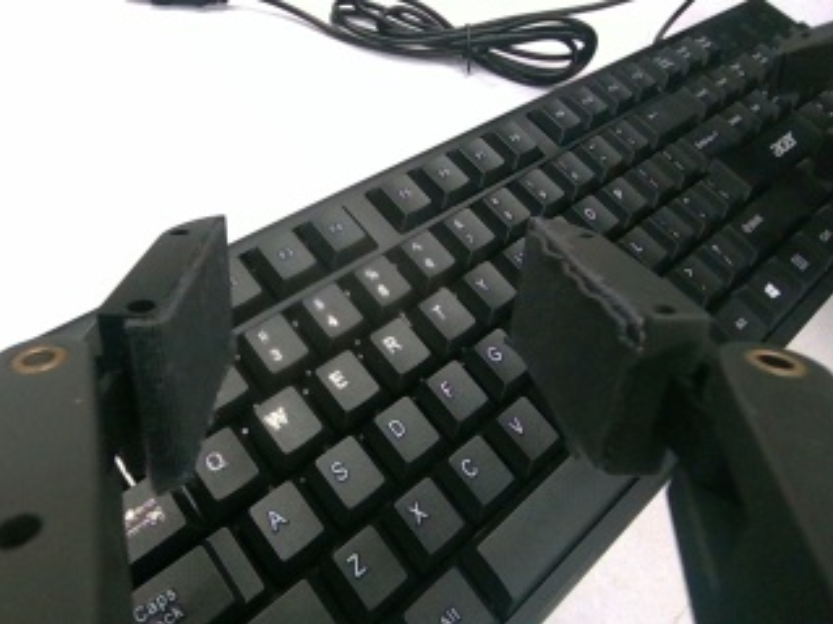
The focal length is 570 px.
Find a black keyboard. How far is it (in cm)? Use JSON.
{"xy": [392, 502], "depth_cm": 13.6}
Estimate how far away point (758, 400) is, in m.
0.065
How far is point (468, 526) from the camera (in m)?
0.138
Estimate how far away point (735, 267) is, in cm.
19.8
